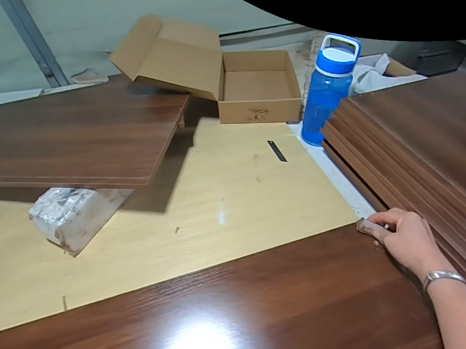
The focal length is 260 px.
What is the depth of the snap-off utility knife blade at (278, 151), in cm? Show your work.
Endpoints: (269, 140), (284, 162)
Physical span ≈ 7.8 cm
Span in the image = √((284 - 269)² + (162 - 140)²) = 27 px
Distance from the camera = focal length · physical span / span in the image = 260 · 7.8 / 27 = 75.1 cm
